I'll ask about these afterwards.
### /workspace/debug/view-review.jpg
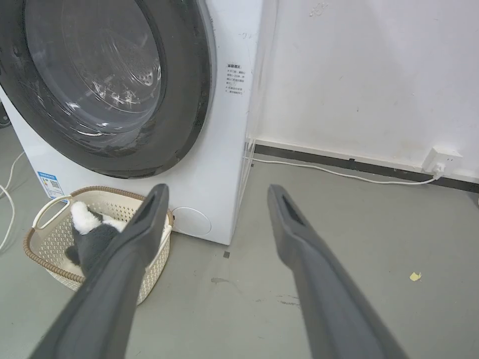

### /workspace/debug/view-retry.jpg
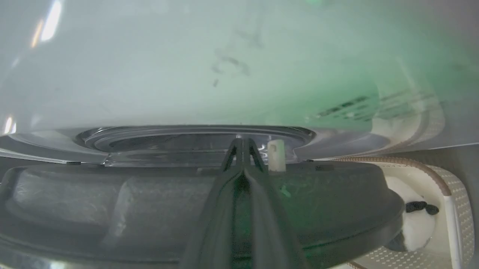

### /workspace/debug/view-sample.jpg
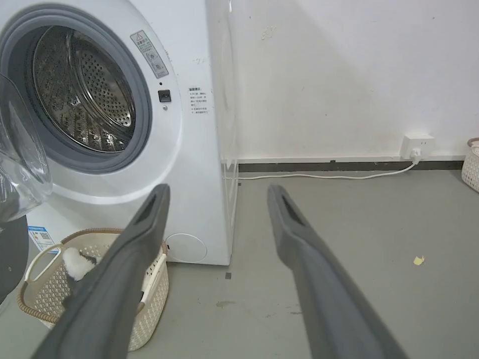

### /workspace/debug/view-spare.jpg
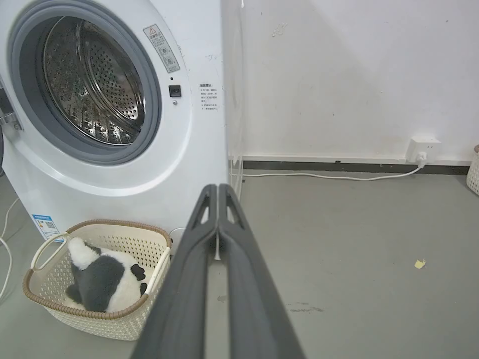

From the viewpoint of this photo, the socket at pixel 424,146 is 970 millimetres away.
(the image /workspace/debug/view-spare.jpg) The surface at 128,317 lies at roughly 436 millimetres from the camera.
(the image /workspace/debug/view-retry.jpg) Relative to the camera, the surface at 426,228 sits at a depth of 337 millimetres.
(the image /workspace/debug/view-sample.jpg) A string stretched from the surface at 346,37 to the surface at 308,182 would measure 528 millimetres.
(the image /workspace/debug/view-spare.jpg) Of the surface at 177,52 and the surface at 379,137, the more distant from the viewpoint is the surface at 379,137.
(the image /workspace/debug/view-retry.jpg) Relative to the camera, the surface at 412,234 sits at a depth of 333 millimetres.
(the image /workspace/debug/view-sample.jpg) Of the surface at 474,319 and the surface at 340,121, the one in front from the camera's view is the surface at 474,319.
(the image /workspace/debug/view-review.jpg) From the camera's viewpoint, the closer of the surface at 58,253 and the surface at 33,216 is the surface at 58,253.
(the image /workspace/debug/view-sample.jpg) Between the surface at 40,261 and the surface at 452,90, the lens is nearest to the surface at 40,261.
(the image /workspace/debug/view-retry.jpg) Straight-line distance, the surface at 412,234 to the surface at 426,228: 36 millimetres.
